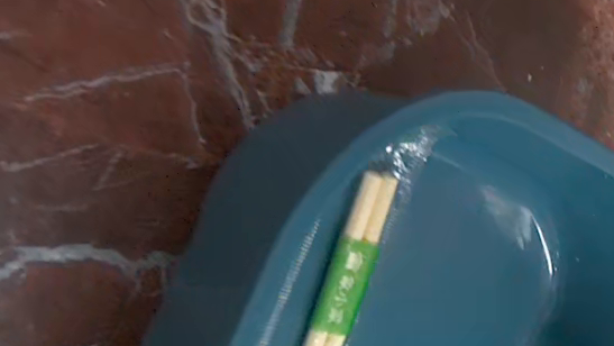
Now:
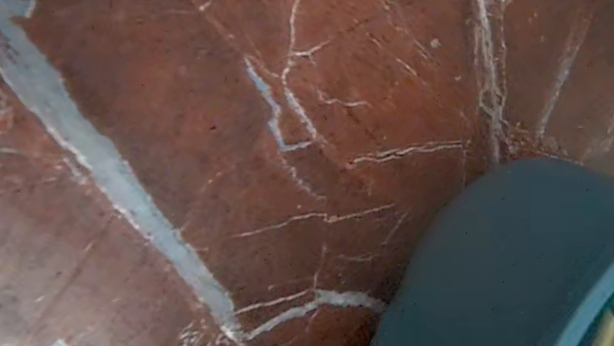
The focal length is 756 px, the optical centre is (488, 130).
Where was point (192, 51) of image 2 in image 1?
out of view
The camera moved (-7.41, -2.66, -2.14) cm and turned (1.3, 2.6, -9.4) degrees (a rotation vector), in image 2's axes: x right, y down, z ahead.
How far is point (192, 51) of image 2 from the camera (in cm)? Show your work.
In image 1: out of view, so can't triangulate
Estimated depth ≈ 15.0 cm
